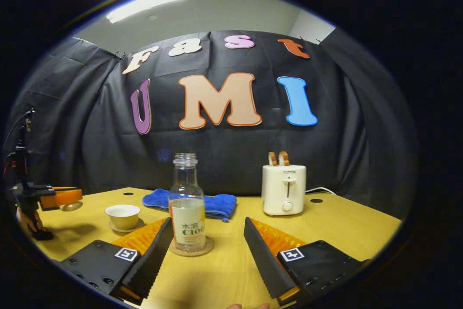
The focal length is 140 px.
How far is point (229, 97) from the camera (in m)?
0.570
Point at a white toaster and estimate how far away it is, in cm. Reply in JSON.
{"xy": [284, 190], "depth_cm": 34.7}
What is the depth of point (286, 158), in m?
0.429
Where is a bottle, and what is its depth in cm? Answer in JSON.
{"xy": [187, 205], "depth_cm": 20.3}
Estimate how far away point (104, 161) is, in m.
0.655
